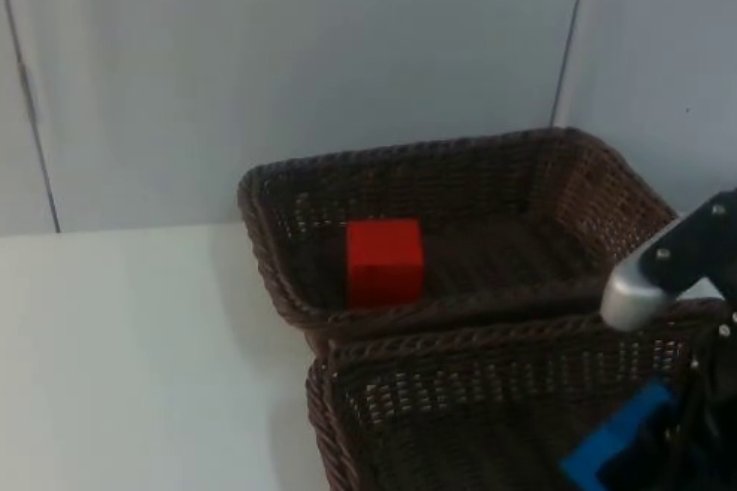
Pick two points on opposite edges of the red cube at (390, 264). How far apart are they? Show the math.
True size ≈ 4.9 cm
Endpoints: (348, 264), (422, 264)
Apparent size = 422 − 348 = 74 px
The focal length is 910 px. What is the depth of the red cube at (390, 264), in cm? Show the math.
Distance = focal length × true size ÷ apparent size = 910 × 4.9 ÷ 74 = 60.3 cm
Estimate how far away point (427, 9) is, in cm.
65.4
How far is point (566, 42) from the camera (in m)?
0.684
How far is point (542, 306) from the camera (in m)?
0.581
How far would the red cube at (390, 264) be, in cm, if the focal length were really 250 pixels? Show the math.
Distance = focal length × true size ÷ apparent size = 250 × 4.9 ÷ 74 = 16.6 cm
